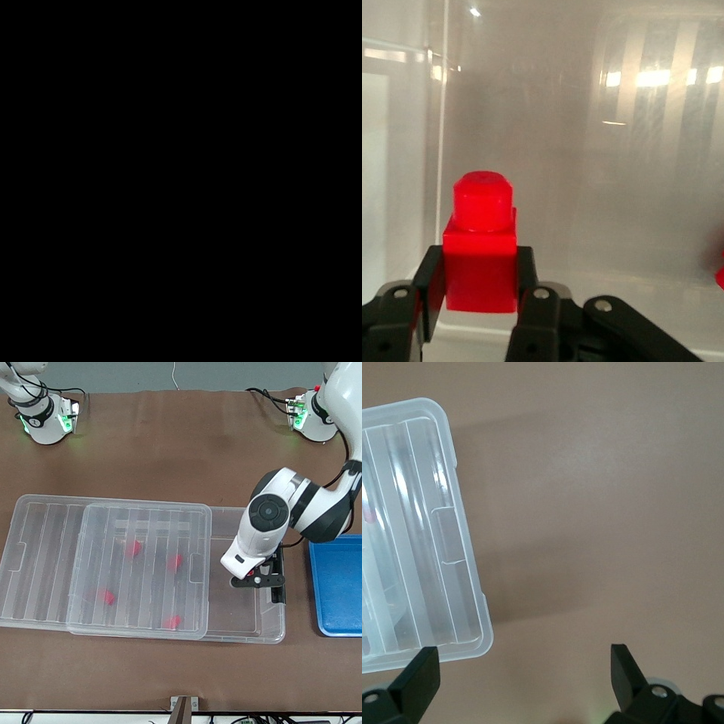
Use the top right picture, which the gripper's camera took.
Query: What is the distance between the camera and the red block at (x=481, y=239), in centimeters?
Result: Roughly 14.6 centimeters from the viewpoint.
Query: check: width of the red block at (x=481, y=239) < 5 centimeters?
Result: Yes
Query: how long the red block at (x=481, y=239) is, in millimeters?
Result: It's about 61 millimeters long.
